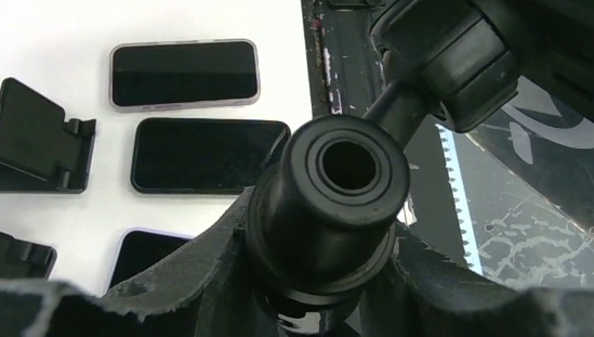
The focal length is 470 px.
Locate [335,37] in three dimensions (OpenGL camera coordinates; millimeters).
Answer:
(45, 149, -522)

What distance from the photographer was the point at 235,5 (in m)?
0.524

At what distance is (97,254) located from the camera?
427mm

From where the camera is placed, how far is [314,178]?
79mm

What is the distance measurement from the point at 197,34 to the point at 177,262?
0.456m

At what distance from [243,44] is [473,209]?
0.964 feet

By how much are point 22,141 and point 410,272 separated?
38.3cm

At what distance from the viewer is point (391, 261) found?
0.303 ft

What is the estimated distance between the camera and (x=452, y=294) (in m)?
0.070

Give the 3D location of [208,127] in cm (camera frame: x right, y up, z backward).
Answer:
(-8.7, 4.1, -46.6)

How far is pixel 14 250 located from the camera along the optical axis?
392 millimetres

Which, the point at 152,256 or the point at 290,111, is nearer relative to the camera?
the point at 152,256

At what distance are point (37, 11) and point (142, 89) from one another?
155mm

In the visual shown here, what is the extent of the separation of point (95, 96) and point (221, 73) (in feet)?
0.418

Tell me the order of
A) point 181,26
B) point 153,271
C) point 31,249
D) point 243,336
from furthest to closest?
point 181,26
point 31,249
point 243,336
point 153,271

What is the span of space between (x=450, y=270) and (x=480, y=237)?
16.03 inches

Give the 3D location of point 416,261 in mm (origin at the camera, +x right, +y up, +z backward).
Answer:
(22, -17, -88)

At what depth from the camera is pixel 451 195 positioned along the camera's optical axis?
47.0cm

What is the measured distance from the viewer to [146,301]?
6.7cm

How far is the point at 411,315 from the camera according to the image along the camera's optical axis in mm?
71

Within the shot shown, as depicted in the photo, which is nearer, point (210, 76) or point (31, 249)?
point (31, 249)

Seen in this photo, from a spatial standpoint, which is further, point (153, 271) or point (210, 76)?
point (210, 76)

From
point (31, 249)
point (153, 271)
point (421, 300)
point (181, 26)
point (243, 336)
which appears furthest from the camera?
point (181, 26)
